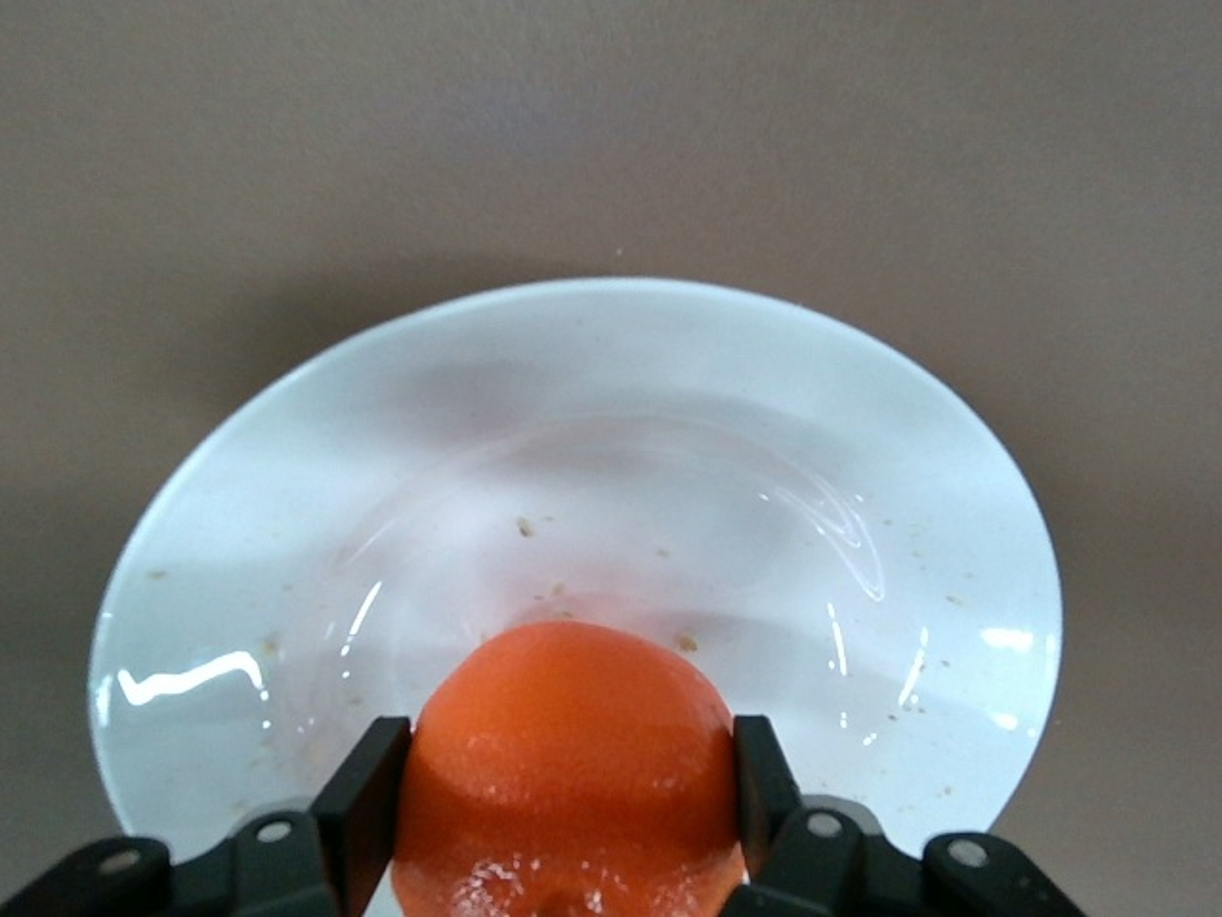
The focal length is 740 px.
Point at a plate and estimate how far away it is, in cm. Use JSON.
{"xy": [694, 467], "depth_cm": 18.1}
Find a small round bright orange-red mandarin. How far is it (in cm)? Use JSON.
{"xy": [569, 791], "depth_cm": 13.1}
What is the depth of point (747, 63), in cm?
15.0
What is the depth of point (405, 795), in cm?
14.2
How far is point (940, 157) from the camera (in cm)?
16.2
